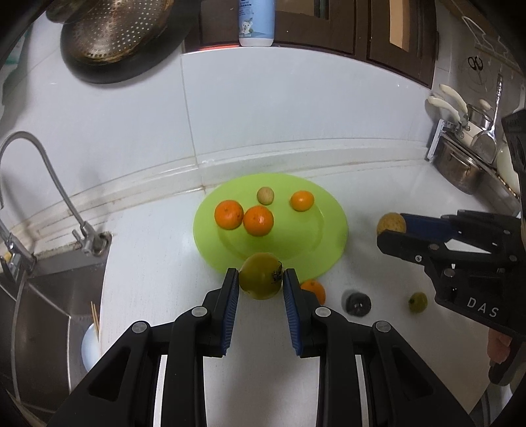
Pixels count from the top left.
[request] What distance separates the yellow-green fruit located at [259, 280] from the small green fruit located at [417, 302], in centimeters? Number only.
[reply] 20.9
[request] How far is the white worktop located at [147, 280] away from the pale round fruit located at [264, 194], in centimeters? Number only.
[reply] 20.8
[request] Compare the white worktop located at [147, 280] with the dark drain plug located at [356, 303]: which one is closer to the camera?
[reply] dark drain plug
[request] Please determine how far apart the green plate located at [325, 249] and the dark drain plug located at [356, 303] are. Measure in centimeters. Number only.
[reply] 8.2
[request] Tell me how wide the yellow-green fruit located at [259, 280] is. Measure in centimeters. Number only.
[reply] 2.5
